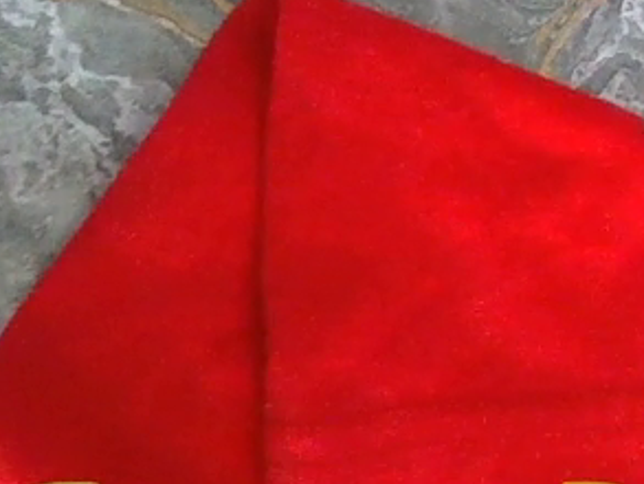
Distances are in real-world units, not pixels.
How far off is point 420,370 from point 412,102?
0.144 ft

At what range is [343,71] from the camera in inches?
5.15

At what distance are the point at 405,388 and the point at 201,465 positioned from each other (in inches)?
1.38

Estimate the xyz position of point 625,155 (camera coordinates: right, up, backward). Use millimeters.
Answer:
(52, 15, -146)

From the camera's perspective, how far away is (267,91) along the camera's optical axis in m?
0.131

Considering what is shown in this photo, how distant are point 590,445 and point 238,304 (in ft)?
0.224

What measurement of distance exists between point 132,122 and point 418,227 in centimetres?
4.8

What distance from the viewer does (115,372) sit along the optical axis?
131 mm

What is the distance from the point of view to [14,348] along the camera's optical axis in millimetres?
127

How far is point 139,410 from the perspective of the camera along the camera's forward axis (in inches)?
5.22

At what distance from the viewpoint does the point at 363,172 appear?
0.444 ft

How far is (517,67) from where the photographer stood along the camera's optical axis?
0.139 meters

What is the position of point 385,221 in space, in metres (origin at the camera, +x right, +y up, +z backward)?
(0.010, 0.003, -0.138)

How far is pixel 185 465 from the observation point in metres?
0.136

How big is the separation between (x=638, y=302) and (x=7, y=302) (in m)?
0.105

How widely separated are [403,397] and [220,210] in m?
0.043

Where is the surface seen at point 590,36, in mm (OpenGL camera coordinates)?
(46, 36, -148)

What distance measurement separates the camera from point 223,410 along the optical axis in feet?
0.447
